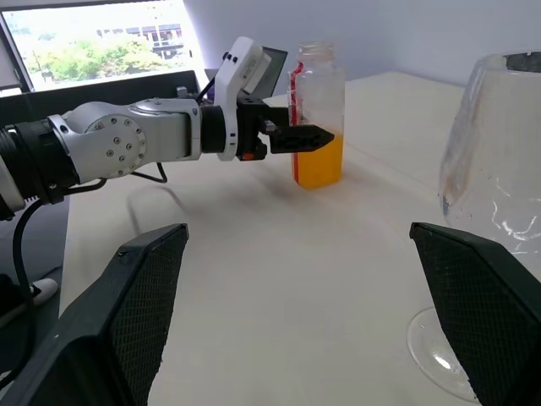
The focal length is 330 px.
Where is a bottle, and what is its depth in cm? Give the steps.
Location: (316, 93)
Edges: (316, 42), (316, 188)
Size in pixels = 188 - 42 = 146 px
Physical size ≈ 15.8 cm
Depth = focal length × physical size / size in pixels = 330 × 15.8 / 146 = 35.7 cm
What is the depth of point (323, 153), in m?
0.377
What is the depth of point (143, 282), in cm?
6.9
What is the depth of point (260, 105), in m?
0.336
